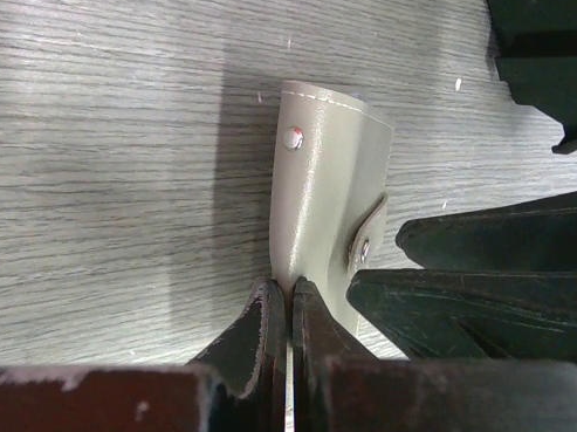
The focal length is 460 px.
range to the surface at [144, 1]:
0.14 m
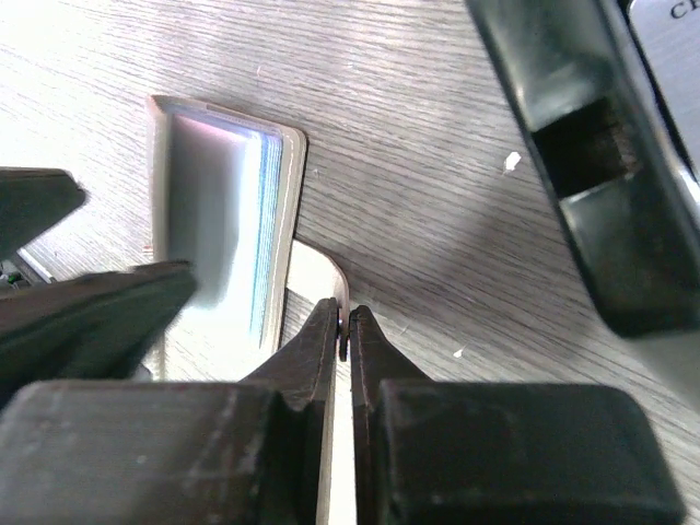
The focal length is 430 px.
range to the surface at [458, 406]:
0.03 m
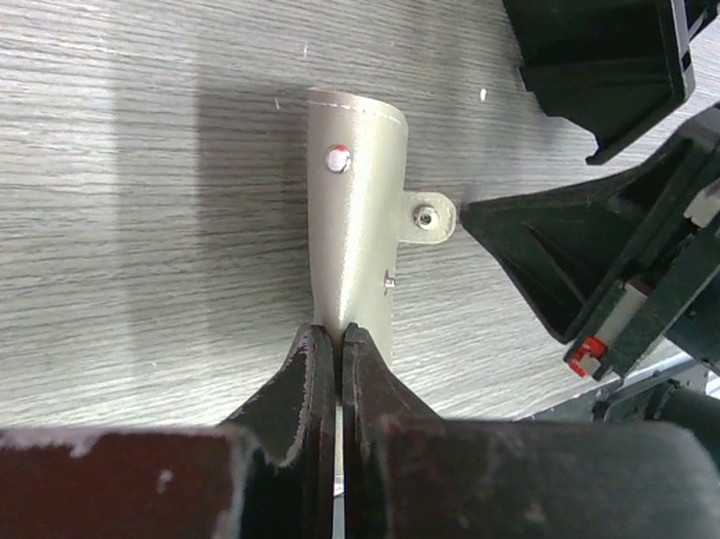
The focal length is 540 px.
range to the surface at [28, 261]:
0.16 m
